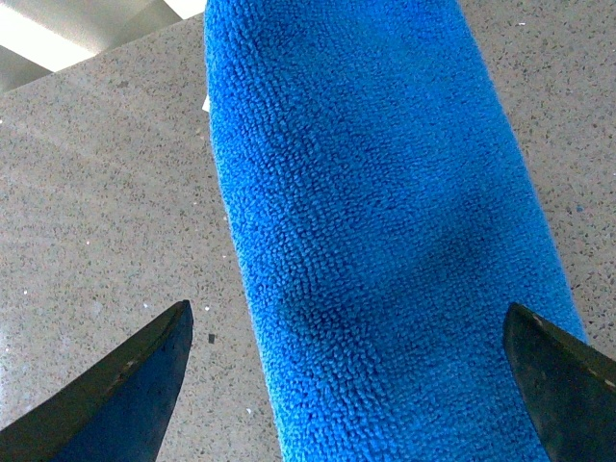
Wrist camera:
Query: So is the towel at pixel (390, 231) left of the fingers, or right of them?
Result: right
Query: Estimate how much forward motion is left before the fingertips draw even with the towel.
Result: about 2.5 cm
